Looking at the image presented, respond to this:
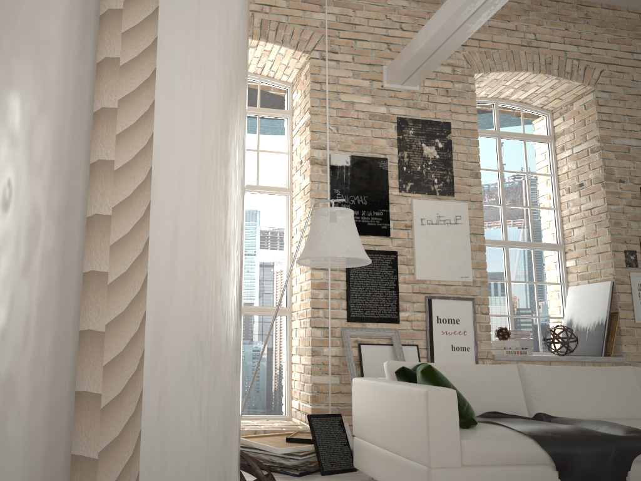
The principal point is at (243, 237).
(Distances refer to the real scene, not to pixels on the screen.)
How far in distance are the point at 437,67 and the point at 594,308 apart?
2.97 meters

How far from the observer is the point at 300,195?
5588 millimetres

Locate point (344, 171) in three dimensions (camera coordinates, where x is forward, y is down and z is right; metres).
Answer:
(5.34, -0.63, 0.97)

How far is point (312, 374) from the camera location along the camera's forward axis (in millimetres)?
4945

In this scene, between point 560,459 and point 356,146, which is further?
point 356,146

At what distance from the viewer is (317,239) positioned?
3.27 metres

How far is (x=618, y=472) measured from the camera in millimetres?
2986

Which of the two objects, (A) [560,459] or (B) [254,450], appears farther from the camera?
(B) [254,450]

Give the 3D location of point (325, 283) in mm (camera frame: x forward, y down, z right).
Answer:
(5119, 420, 754)

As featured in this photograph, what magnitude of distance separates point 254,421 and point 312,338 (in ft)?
3.38

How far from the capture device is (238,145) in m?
0.20

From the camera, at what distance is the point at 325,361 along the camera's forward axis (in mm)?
4979

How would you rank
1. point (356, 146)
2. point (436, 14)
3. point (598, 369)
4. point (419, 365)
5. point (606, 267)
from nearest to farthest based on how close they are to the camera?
point (419, 365)
point (598, 369)
point (436, 14)
point (356, 146)
point (606, 267)

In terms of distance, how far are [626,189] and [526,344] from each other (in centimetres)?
199

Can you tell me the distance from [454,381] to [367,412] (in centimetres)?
66

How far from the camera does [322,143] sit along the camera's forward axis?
212 inches

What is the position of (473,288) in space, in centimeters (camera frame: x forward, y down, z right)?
(538, 49, 222)

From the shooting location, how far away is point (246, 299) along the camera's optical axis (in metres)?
5.66

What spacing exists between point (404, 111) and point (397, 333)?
7.23 ft

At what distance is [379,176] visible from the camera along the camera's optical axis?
212 inches

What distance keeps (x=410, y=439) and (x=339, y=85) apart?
3612mm

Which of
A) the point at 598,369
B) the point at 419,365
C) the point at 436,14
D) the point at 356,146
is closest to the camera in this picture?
the point at 419,365

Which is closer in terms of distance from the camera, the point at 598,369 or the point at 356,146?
the point at 598,369
